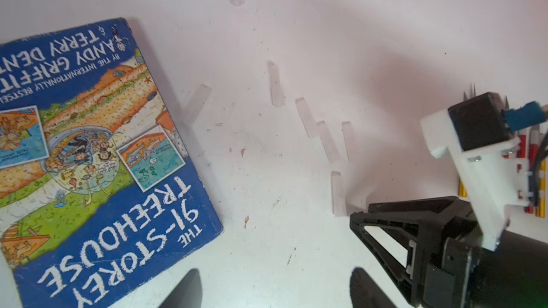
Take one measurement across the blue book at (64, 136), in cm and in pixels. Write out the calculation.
Physical span ≈ 19.3 cm
Endpoints: (23, 39), (130, 291)
Span in the image = sqrt((130 - 23)^2 + (291 - 39)^2) = 274 px
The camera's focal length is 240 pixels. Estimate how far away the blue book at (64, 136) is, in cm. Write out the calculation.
Distance = focal length * physical span / span in the image = 240 * 19.3 / 274 = 16.9 cm
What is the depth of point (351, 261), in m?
0.254
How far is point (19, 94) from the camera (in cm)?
17.4
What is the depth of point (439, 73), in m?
0.325
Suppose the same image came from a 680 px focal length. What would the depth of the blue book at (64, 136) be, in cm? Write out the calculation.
Distance = focal length * physical span / span in the image = 680 * 19.3 / 274 = 47.9 cm
